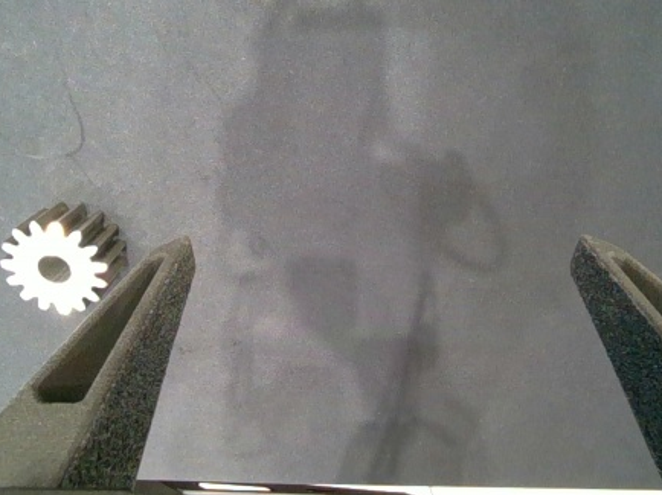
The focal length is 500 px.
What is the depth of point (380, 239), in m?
0.275
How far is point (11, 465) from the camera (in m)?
0.065
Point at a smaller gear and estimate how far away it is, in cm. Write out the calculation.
Position in the image: (64, 249)
Endpoints: (28, 299), (98, 212)
Apparent span = sqrt((98 - 28)^2 + (299 - 212)^2) = 112 px
Real span ≈ 5.5 cm
Depth = focal length * real span / apparent span = 500 * 5.5 / 112 = 24.6 cm
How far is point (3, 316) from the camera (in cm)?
28.4
